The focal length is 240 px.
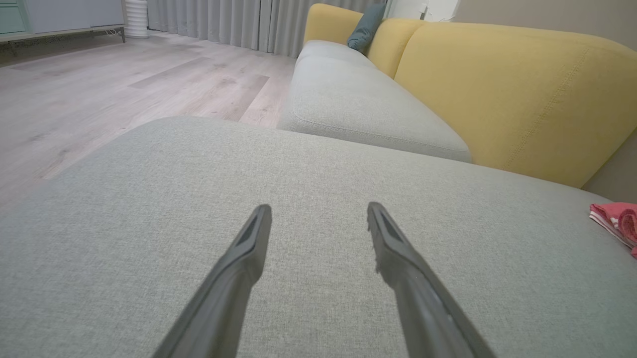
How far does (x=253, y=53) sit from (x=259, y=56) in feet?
0.553

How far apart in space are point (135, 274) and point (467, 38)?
1176 mm

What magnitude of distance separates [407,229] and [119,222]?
28.4 centimetres

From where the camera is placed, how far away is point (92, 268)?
17.8 cm

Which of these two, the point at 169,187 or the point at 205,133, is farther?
the point at 205,133

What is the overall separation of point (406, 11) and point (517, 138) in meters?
2.390

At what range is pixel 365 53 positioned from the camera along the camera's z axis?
2.266 meters

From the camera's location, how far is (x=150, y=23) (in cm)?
317.1

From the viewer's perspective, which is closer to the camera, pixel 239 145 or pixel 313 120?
pixel 239 145

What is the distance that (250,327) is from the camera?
0.167m

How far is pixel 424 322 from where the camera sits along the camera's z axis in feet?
0.199

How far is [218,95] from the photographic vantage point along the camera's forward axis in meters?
1.599

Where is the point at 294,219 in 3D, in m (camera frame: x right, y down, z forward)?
(-0.024, 0.031, 0.251)

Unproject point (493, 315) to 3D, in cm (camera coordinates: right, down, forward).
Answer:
(15.4, 11.0, 20.6)

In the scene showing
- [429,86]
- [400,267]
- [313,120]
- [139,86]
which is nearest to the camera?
[400,267]

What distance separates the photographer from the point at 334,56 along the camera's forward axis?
1.526 meters

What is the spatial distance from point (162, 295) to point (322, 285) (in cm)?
12.0

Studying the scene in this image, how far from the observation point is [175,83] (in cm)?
161.9

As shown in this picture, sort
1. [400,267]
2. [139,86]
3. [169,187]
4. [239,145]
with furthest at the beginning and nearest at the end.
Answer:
[139,86]
[239,145]
[169,187]
[400,267]

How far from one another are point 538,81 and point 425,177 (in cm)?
48.7

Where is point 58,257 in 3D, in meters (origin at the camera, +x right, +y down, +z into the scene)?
(-0.205, 0.054, 0.181)

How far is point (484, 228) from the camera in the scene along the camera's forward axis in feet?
0.963
